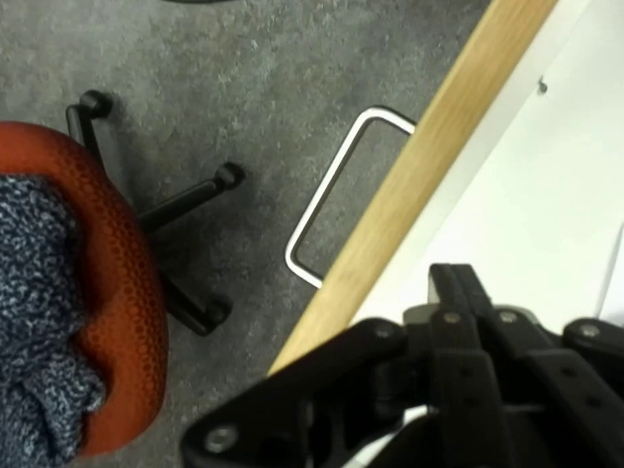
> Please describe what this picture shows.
The picture looks down past a black gripper at a white surface with a wooden edge and a metal handle, beside an orange chair with a knitted-looking fabric on it, on a grey floor.
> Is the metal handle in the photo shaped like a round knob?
No, it is a bar-shaped loop.
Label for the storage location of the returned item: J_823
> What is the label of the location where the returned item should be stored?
The returned item should be stored at the location labelled J_823.
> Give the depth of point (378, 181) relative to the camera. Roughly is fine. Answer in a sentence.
It's 104 cm away.
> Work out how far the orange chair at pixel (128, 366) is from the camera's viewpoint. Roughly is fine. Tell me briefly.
Depth: 75 cm.
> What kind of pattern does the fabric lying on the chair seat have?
The fabric has a mottled pattern of dark and light flecks.
